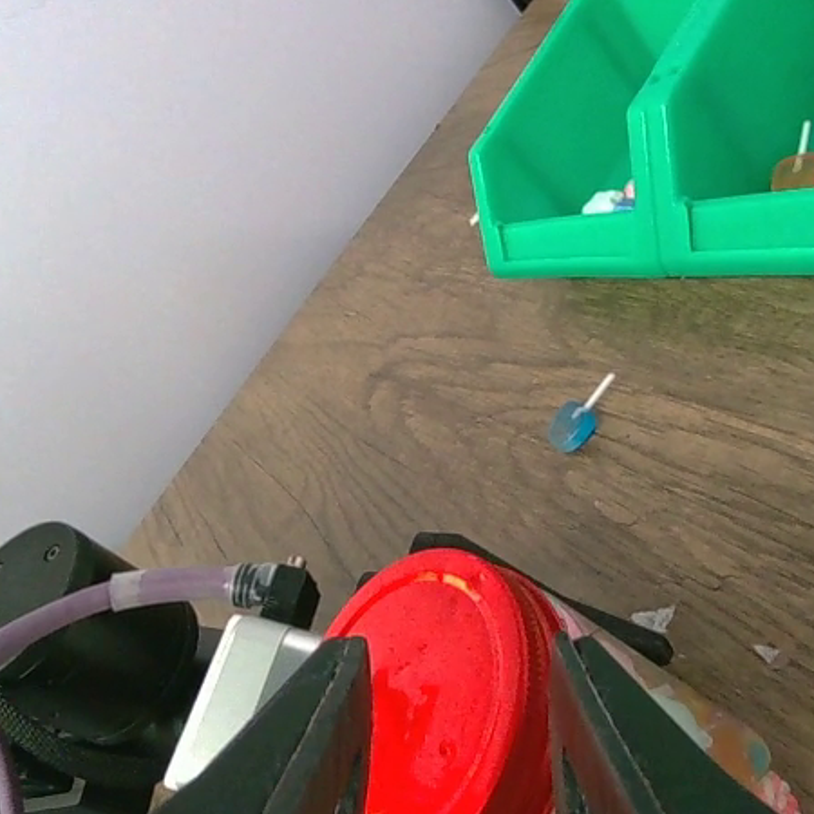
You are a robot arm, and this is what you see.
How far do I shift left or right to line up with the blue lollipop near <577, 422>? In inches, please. 2 inches to the right
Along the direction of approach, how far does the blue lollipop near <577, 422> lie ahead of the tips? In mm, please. ~210 millimeters
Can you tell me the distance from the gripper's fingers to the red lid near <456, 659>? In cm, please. ~3 centimeters
